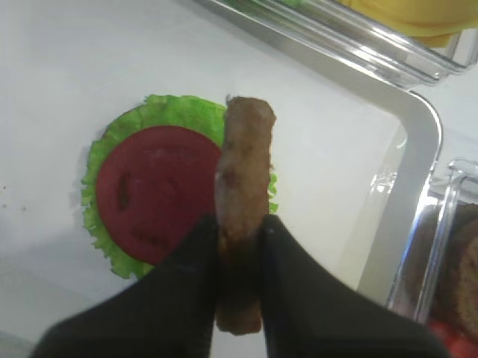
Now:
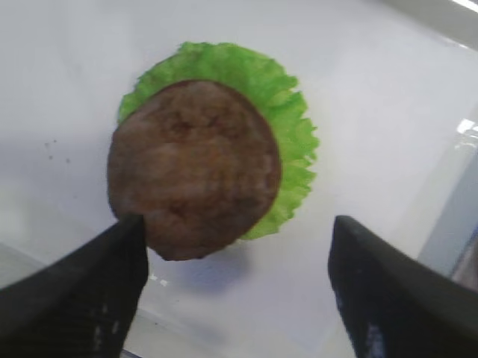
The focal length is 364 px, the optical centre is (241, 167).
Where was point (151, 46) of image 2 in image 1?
[116, 98]
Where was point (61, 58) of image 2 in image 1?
[22, 108]
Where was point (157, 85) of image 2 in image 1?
[127, 131]
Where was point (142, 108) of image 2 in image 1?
[116, 151]
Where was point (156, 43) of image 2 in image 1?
[120, 95]
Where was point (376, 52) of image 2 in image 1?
[309, 105]
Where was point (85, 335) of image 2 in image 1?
on the gripper
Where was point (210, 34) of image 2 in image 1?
[171, 88]
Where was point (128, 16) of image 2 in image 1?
[94, 71]
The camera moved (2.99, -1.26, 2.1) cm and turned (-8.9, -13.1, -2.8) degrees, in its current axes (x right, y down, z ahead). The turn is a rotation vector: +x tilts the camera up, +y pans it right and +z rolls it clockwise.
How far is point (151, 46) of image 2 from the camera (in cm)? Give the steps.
Match in image 1: (116, 98)
Lens distortion: small
Without the rotation = (116, 98) rotated by (8.9, 13.1, 2.8) degrees = (205, 38)
Disparity in x = 205 - 151 = 54 px
Pixels from centre = 205 - 241 = -36 px
Depth = (focal length * move right - pixels from centre * move ahead) / disparity = (364 * 2.99 - (-36) * 2.1) / 54 = (1088.36 - (-75.6)) / 54 = 1163.96 / 54 = 21.6 cm
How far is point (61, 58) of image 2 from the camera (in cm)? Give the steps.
Match in image 1: (22, 108)
Lens distortion: small
Without the rotation = (22, 108) rotated by (8.9, 13.1, 2.8) degrees = (122, 49)
Disparity in x = 122 - 61 = 61 px
Pixels from centre = 122 - 241 = -119 px
Depth = (focal length * move right - pixels from centre * move ahead) / disparity = (364 * 2.99 - (-119) * 2.1) / 61 = (1088.36 - (-249.9)) / 61 = 1338.26 / 61 = 21.9 cm
